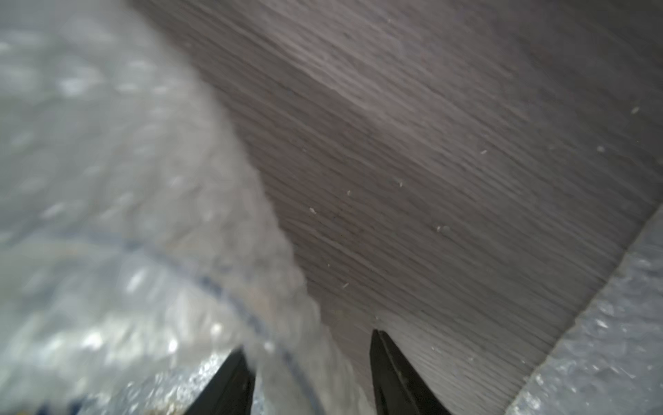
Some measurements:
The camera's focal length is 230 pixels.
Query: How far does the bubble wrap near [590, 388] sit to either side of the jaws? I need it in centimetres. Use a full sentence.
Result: The lateral move that lines the hand up with the bubble wrap near [590, 388] is 11.7 cm right.
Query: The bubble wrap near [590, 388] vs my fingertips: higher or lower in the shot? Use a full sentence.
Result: The bubble wrap near [590, 388] is lower in the shot.
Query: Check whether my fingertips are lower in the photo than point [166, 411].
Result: No.
